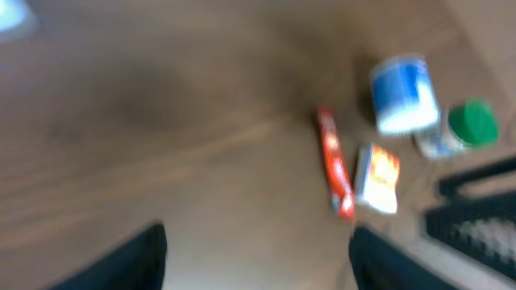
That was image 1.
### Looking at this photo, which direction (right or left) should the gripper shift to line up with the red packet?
right

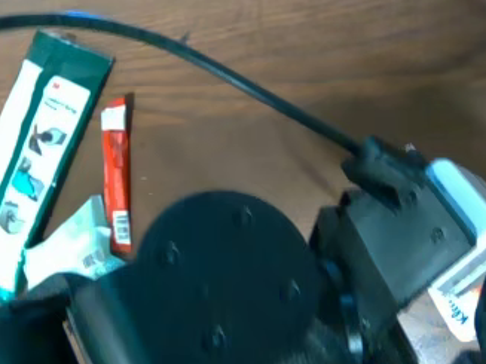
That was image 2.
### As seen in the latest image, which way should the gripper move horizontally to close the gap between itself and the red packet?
left

